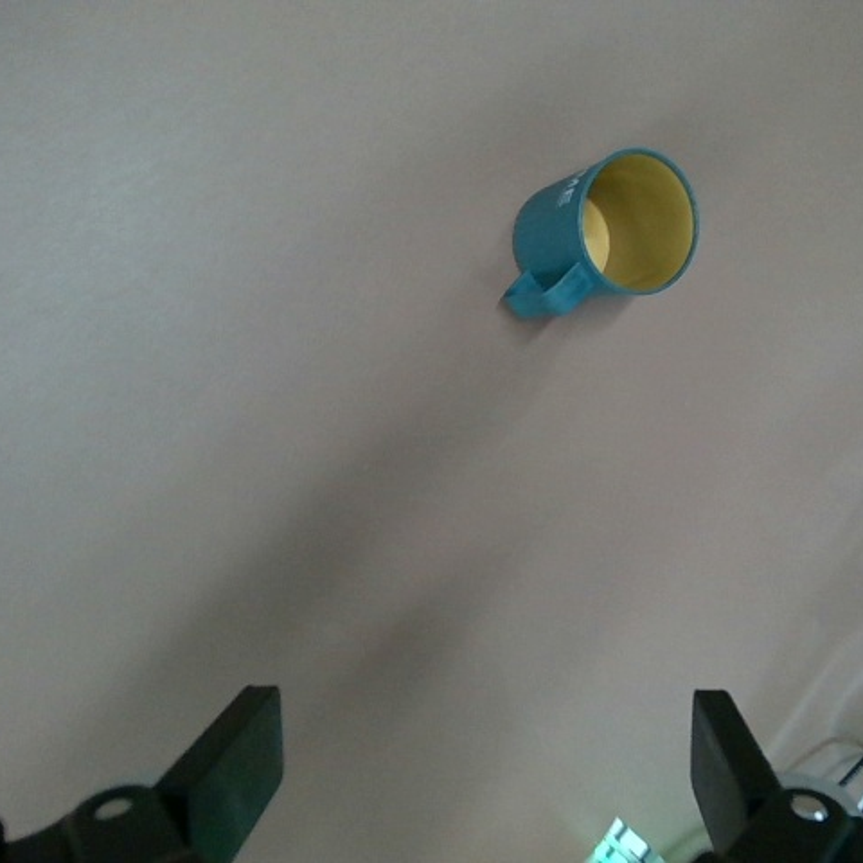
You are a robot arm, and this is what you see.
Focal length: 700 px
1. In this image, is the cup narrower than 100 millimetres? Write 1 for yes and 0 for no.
1
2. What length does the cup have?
114 millimetres
